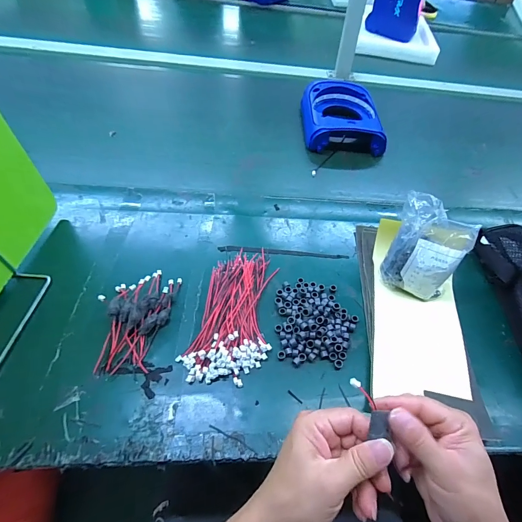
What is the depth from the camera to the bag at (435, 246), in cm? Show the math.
Opposite edges: (441, 201), (402, 290)
Real size parallel to the image plane: about 13.4 cm
Apparent size = sqrt((441 - 402)^2 + (290 - 201)^2) = 97 px
Focal length: about 320 px
Distance from the camera = focal length * real size / apparent size = 320 * 13.4 / 97 = 44.2 cm
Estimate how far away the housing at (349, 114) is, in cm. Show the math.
Opposite edges: (303, 135), (386, 135)
Real size parallel to the image plane: about 19.2 cm
Apparent size = 386 - 303 = 83 px
Distance from the camera = focal length * real size / apparent size = 320 * 19.2 / 83 = 74.0 cm
